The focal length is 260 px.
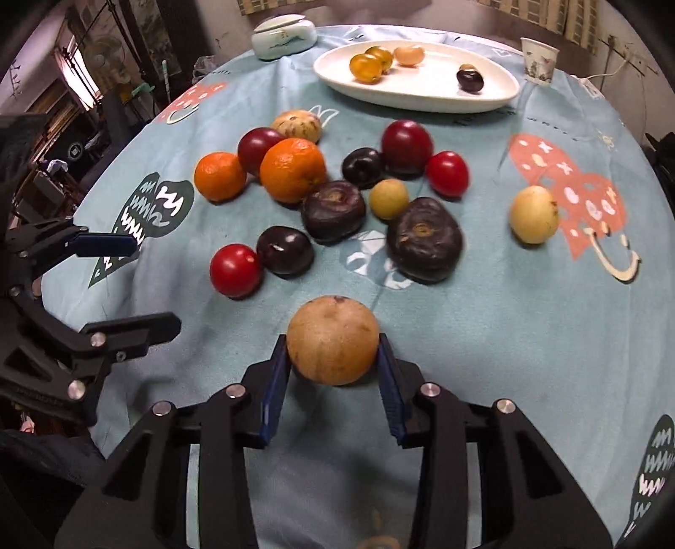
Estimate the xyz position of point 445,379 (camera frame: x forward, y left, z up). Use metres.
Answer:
(0.115, -0.056, -0.052)

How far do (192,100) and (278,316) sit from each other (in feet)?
1.47

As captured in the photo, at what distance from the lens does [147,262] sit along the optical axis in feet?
0.58

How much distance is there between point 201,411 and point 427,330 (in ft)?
0.36

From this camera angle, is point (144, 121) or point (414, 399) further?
point (144, 121)

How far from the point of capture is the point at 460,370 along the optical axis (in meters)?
0.12

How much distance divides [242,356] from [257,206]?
109 mm

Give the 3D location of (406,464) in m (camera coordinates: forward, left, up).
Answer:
(0.098, -0.035, -0.091)

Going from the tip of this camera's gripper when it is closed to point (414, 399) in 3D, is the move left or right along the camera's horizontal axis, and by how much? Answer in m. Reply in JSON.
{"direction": "right", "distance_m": 0.024}

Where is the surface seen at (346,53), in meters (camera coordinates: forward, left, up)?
(0.273, -0.017, 0.321)

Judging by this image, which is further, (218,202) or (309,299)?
(218,202)

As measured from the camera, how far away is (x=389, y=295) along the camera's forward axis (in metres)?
0.14

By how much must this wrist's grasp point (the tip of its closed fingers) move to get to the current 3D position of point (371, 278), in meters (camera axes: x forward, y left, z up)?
(0.017, -0.020, 0.035)

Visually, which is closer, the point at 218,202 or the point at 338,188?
the point at 338,188

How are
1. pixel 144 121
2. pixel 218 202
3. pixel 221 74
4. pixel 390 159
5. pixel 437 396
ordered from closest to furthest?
pixel 437 396, pixel 390 159, pixel 218 202, pixel 221 74, pixel 144 121

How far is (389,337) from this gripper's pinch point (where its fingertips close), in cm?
2.8

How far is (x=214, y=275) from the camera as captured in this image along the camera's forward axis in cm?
13.9

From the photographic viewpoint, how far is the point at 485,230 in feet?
0.48

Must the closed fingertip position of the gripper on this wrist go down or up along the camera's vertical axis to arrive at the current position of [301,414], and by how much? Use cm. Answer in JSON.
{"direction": "down", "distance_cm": 3.3}

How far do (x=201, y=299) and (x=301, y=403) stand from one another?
0.09 m

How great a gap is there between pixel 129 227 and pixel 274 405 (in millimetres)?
256

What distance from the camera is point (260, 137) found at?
16.7 centimetres

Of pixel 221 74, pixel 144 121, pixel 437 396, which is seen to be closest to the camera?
pixel 437 396

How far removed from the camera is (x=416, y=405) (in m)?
0.07

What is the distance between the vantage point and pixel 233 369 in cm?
13.3

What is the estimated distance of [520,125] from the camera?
0.19 metres

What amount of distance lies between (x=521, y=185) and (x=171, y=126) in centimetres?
46.1
